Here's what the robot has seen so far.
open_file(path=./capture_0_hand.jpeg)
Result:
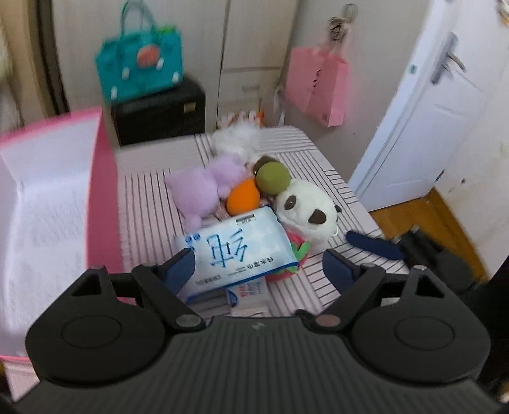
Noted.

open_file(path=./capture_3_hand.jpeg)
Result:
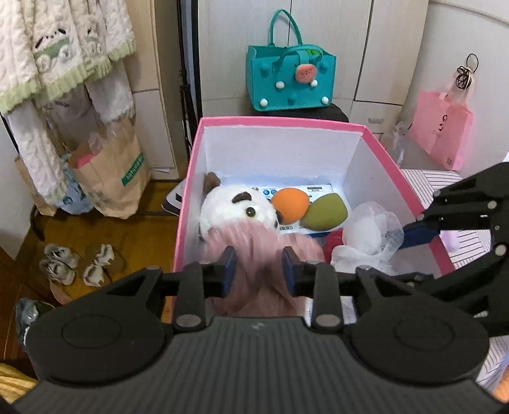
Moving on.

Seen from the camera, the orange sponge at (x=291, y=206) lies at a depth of 25.8 centimeters.
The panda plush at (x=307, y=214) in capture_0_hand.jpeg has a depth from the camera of 26.6 centimeters.
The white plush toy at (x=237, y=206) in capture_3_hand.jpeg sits 21.3 centimeters from the camera.
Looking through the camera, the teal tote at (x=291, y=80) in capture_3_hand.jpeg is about 71.1 centimeters away.
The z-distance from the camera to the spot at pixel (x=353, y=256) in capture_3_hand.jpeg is 16.1 centimeters.
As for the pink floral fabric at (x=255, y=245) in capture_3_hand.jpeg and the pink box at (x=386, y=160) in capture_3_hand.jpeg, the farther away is the pink box.
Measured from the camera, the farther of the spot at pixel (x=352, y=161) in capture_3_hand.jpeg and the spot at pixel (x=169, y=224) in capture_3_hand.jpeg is the spot at pixel (x=169, y=224) in capture_3_hand.jpeg.
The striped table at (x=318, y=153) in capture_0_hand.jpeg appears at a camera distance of 45.8 centimeters.
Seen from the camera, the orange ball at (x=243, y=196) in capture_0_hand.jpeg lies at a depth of 29.5 centimeters.
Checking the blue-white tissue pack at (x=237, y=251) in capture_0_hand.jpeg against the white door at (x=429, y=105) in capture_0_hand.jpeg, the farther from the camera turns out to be the white door.
